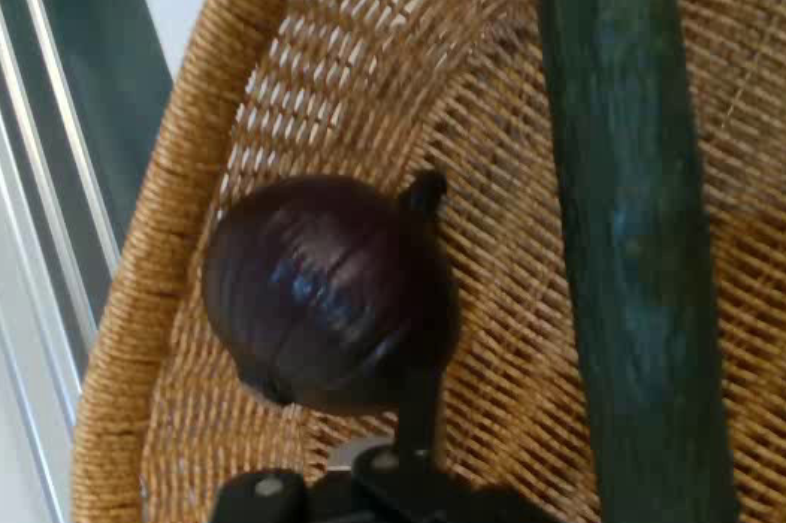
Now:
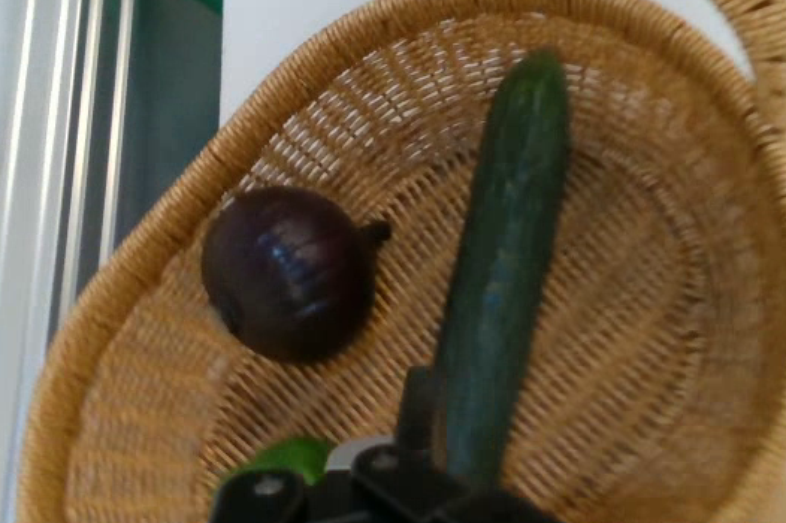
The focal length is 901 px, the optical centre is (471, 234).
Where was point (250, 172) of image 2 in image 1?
[228, 170]
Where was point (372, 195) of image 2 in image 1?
[403, 136]
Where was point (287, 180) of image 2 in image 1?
[282, 160]
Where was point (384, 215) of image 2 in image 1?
[429, 160]
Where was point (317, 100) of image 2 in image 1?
[278, 37]
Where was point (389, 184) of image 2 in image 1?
[420, 115]
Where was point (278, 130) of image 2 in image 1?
[242, 100]
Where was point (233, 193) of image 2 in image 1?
[218, 205]
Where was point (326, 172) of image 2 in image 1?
[330, 128]
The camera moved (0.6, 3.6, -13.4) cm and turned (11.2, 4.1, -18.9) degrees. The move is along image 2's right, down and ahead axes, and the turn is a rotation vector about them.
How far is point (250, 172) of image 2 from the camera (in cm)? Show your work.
Match in image 1: (228, 170)
Lens distortion: small
Without the rotation = (228, 170) rotated by (-11.2, -4.1, 18.9) degrees = (165, 256)
Disparity in x = 165 − 250 = -85 px
Pixels from centre = 165 − 471 = -306 px
Depth = (focal length × move right − pixels from centre × move ahead) / disparity = (901 × 0.6 − (-306) × (-13.4)) / (-85) = (540.6 − 4100.4) / (-85) = -3559.8 / (-85) = 41.9 cm
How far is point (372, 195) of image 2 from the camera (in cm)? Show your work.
Match in image 1: (403, 136)
Lens distortion: small
Without the rotation = (403, 136) rotated by (-11.2, -4.1, 18.9) degrees = (346, 282)
Disparity in y = 282 − 195 = 87 px
Pixels from centre = 282 − 234 = 48 px
Depth = (focal length × move down − pixels from centre × move ahead) / disparity = (901 × 3.6 − 48 × (-13.4)) / 87 = (3243.6 − (-643.2)) / 87 = 3886.8 / 87 = 44.7 cm
